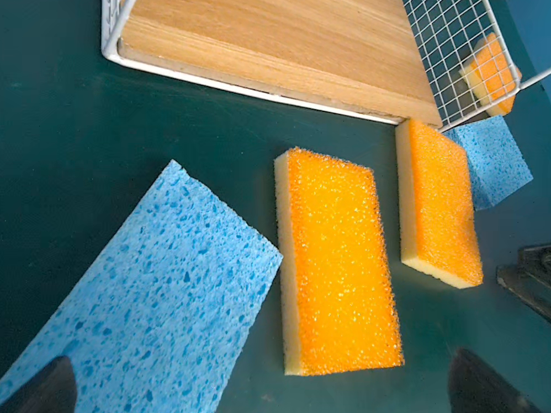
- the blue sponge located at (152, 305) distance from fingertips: 8 cm
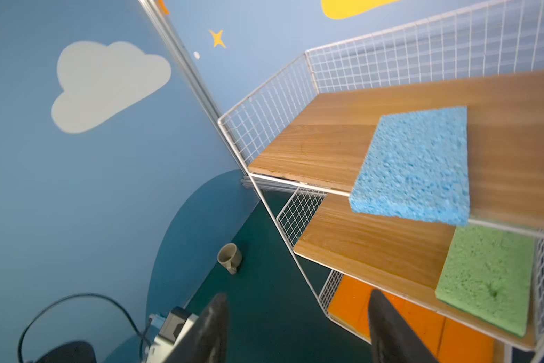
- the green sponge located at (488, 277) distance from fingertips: 25 cm
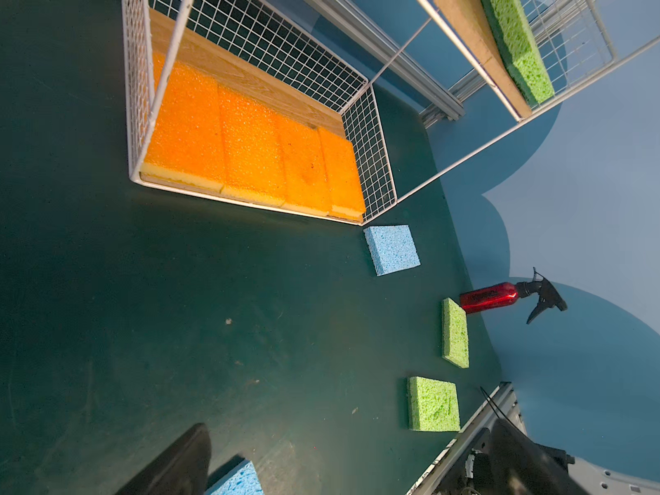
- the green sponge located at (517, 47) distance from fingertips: 30 cm
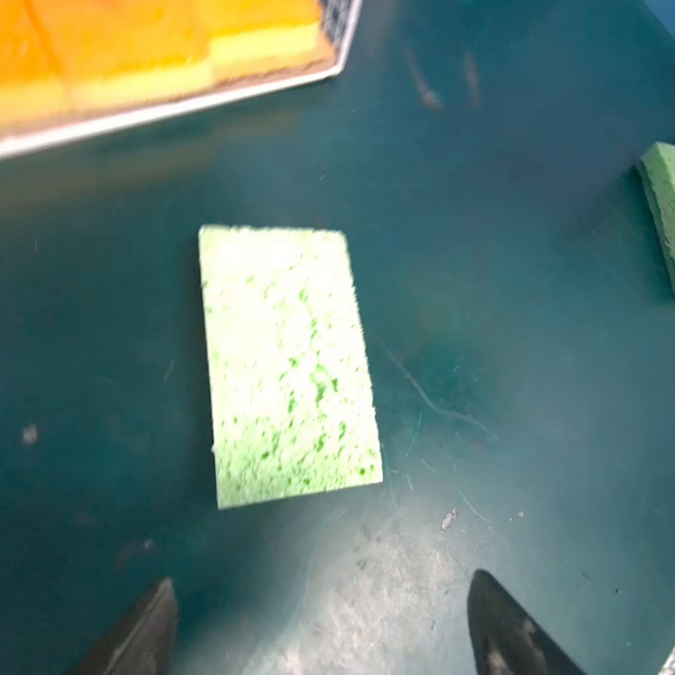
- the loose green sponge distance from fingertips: 9 cm
